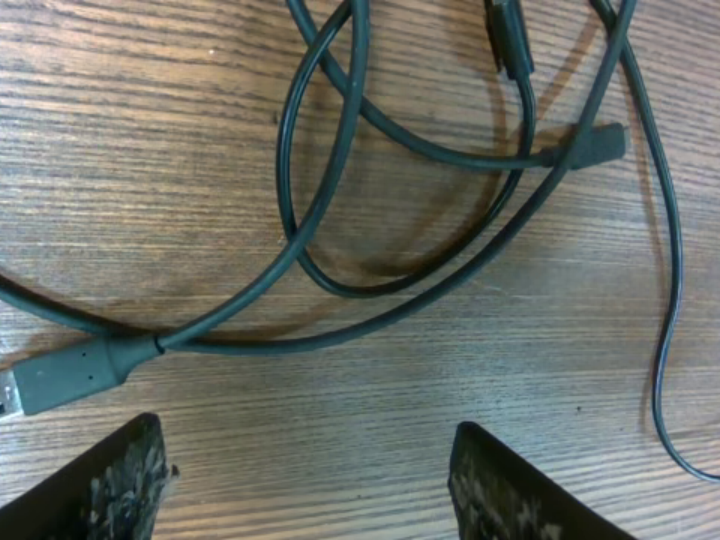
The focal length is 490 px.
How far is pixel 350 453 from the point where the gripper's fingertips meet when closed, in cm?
8.9

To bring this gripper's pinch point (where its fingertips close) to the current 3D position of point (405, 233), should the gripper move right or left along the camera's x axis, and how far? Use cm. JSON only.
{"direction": "right", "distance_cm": 2.4}

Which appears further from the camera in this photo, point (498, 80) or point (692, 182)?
point (692, 182)

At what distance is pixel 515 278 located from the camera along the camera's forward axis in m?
0.182

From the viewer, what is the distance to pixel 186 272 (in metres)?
0.132

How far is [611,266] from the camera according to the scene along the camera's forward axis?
0.657 ft

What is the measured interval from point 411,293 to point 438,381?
40 mm

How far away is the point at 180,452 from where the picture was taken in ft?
0.488

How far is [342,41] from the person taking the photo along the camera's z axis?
130 millimetres

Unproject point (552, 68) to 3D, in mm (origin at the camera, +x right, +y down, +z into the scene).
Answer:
(61, -64, 160)

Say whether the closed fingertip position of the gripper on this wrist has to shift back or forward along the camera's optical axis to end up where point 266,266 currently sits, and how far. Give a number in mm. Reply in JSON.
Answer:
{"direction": "forward", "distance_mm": 46}

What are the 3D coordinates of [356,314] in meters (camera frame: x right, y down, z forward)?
(-0.002, 0.014, 0.159)

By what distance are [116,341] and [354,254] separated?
0.240 ft

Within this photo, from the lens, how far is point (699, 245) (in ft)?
0.717

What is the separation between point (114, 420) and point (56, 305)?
40 mm

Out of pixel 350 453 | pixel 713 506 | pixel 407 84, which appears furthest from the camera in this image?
pixel 713 506

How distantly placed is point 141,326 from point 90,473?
0.237 feet

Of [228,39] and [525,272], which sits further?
[525,272]

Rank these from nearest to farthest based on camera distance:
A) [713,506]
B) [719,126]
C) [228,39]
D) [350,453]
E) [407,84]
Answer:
[228,39], [407,84], [350,453], [719,126], [713,506]

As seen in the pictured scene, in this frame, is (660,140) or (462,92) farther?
(660,140)

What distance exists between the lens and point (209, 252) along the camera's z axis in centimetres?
13.2

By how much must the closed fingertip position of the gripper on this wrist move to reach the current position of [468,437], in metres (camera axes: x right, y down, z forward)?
(0.029, -0.004, -0.005)

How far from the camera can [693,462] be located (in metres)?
0.278

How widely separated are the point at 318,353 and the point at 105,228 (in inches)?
2.94

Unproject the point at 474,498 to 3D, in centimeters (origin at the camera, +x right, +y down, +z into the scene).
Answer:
(1.9, 3.9, 8.5)

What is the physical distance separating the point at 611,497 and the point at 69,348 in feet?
0.861

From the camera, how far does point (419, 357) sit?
17.6 centimetres
